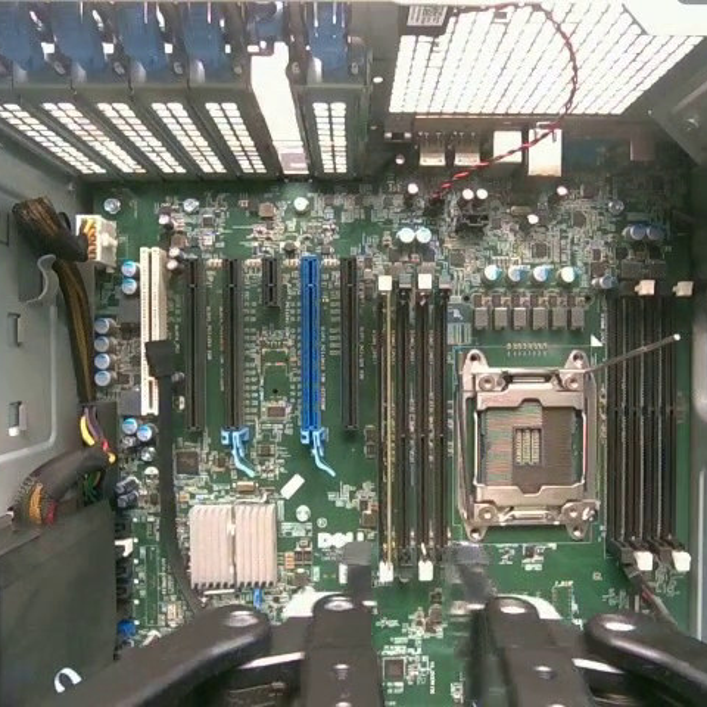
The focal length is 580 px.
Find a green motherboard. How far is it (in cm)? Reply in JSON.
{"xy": [510, 271], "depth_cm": 30.8}
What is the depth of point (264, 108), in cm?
22.4
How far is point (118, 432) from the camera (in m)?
0.308
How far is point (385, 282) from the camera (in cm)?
29.4
